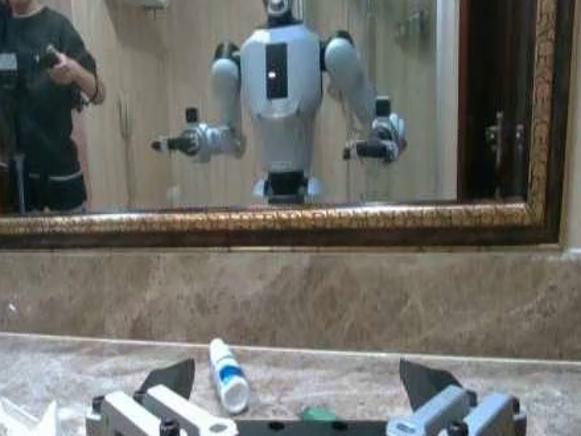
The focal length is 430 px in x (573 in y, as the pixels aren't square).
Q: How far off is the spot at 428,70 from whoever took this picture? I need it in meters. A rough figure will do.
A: approx. 2.81 meters
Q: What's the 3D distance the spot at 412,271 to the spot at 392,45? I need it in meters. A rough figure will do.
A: approx. 2.69 meters
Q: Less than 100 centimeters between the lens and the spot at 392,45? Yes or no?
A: no
